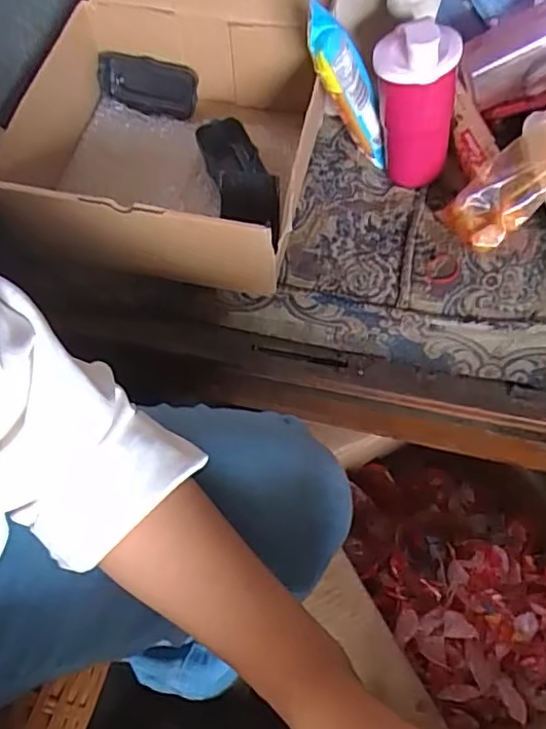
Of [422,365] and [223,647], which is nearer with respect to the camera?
[223,647]

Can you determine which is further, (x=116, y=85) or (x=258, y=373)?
(x=116, y=85)

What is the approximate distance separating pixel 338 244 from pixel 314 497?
1.059ft

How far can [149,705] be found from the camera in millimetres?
697

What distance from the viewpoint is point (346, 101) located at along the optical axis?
1.950ft

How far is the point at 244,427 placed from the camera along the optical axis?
39.3cm

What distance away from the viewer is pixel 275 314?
599 millimetres

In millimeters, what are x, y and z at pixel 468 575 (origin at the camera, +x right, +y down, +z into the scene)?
(224, 243, 692)

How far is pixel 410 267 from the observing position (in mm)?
596

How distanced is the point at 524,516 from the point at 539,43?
0.531m

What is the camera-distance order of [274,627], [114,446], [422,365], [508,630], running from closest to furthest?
[274,627] → [114,446] → [422,365] → [508,630]

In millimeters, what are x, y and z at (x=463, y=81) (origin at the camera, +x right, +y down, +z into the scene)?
(197, -293, 657)

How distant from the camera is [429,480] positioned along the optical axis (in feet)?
2.630

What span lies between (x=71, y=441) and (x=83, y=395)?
0.026 metres

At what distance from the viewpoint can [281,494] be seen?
35.6 centimetres

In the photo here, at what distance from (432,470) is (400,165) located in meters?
0.385

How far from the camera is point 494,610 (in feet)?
2.214

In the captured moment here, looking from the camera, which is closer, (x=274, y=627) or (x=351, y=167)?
(x=274, y=627)

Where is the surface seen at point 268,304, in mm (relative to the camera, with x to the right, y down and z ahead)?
(-4, -57, 594)

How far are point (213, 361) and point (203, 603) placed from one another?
1.087 ft

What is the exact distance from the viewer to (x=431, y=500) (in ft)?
2.539

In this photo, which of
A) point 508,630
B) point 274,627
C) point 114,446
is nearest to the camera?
point 274,627

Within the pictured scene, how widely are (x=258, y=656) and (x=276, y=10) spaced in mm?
590
